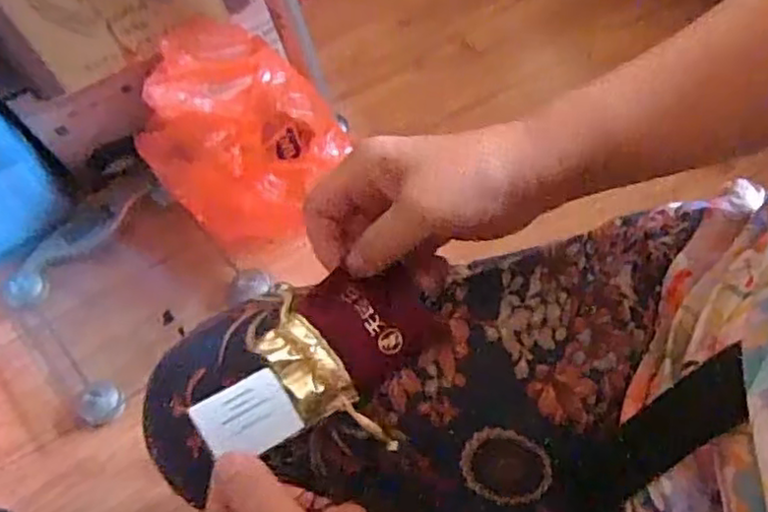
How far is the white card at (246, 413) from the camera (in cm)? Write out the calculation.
Edge pixels: (204, 442), (290, 396)
Actual span ≈ 4.4 cm
Apparent span = √((290 - 204)² + (442 - 396)²) = 98 px
Focal length ≈ 680 px
Distance from the camera = focal length × actual span / apparent span = 680 × 4.4 / 98 = 30.5 cm
